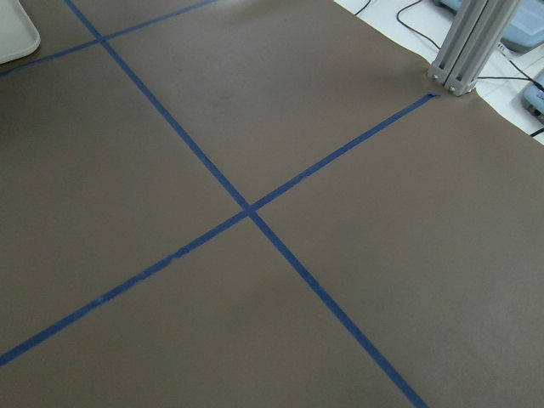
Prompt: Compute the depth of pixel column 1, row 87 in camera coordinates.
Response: about 53.0 cm

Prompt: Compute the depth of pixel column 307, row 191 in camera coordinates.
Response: about 46.3 cm

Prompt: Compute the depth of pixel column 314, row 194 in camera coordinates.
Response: about 46.1 cm

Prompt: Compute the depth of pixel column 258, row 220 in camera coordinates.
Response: about 44.1 cm

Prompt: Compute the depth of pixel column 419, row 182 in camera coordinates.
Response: about 47.5 cm

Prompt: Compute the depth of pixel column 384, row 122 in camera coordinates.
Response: about 52.2 cm

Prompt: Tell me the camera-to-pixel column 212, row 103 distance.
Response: about 52.8 cm

